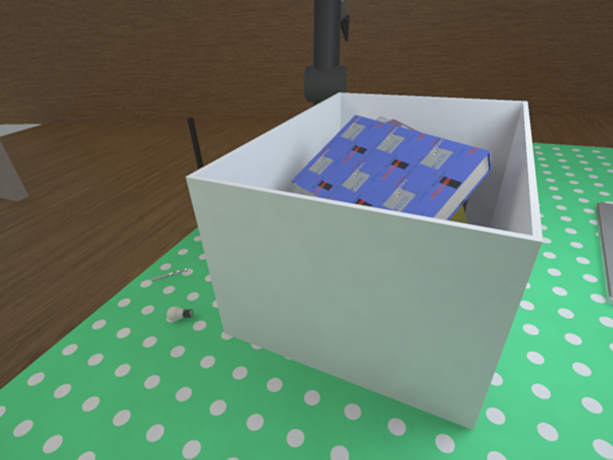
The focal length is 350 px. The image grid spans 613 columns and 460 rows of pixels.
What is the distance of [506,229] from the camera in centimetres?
39.0

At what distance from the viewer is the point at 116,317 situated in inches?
19.53

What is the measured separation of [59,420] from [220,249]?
24.5 cm

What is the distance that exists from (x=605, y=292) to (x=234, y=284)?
50.2 cm

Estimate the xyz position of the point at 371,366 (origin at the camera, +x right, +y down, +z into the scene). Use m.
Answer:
(0.066, 0.140, 0.364)

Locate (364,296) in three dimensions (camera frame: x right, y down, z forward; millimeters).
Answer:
(52, 60, 320)

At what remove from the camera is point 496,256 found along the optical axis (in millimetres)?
246

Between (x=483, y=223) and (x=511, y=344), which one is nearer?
(x=511, y=344)

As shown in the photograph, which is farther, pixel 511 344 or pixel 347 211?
pixel 511 344

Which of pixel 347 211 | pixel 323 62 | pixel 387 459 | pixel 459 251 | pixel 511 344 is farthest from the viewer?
pixel 323 62

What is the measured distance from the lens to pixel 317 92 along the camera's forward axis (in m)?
1.005

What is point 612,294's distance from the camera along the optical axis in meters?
0.471

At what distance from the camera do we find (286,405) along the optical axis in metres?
0.374

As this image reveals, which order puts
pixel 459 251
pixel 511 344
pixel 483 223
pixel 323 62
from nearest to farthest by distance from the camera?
pixel 459 251 < pixel 511 344 < pixel 483 223 < pixel 323 62

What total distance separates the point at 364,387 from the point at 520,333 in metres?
0.213

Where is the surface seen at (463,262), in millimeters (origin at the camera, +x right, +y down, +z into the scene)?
(114, 24, 259)

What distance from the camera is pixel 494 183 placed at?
1.966ft

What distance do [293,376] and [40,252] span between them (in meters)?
2.113

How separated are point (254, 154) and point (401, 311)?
0.828 ft

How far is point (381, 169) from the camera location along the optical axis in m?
0.404

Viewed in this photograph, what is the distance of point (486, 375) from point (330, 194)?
0.776ft

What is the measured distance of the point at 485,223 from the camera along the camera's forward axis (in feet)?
2.100
